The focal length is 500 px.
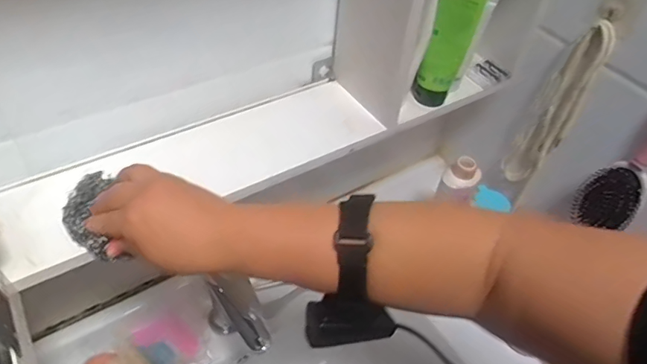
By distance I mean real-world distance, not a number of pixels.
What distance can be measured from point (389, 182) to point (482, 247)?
50.0cm

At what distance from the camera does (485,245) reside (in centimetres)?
34.0

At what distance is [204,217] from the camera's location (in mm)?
371

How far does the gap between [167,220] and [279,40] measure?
300mm

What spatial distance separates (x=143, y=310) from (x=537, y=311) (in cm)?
52.3

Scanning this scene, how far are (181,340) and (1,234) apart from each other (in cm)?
32.4

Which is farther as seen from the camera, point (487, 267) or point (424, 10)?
point (424, 10)

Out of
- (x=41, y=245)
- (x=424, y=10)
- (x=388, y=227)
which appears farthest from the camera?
(x=424, y=10)

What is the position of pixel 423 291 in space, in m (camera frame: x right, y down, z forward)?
(0.071, 0.078, 0.353)

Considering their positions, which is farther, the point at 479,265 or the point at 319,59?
the point at 319,59

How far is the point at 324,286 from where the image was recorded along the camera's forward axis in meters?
0.372

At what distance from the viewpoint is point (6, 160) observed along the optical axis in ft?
1.474

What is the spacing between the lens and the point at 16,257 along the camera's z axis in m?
0.405

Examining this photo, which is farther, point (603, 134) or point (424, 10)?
point (603, 134)

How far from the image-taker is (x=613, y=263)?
0.974 feet

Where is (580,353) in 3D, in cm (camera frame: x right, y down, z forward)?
(15.6, 10.5, 30.3)

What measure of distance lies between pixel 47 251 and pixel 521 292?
14.43 inches

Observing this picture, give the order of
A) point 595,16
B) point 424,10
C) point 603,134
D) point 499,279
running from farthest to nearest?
point 603,134
point 595,16
point 424,10
point 499,279

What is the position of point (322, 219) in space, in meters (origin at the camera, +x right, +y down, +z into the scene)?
(-0.001, 0.028, 0.376)

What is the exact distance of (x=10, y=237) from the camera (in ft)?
1.367

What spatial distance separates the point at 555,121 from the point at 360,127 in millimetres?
296

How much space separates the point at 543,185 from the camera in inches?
29.22

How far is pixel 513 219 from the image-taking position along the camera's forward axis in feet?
1.172
